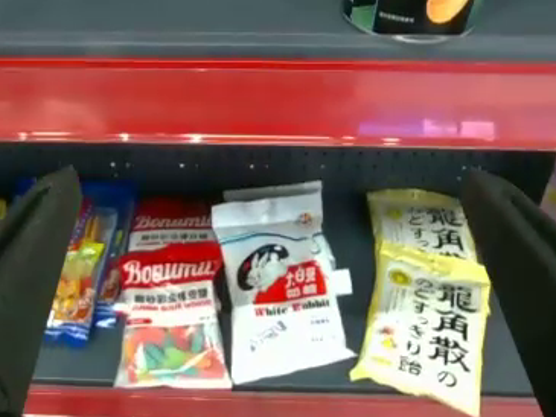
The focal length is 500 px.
* **camera depth of the yellow sachet at column 431, row 306 (cm):** 59.9
* **the flat white sachet at column 276, row 300 range from camera (cm):** 57.3
* **measured depth of the spot at pixel column 346, row 22 (cm):** 24.8
* **the spot at pixel column 425, row 276-the spot at pixel column 35, row 50 closer to camera:** spot at pixel column 35, row 50
* **the spot at pixel column 311, row 116 distance to camera (cm):** 24.0
* **depth of the spot at pixel column 390, row 378 (cm):** 54.0
* **measured depth of the spot at pixel column 258, row 50 (cm):** 23.2
* **the spot at pixel column 299, row 72 depth from viewpoint (cm):** 23.2
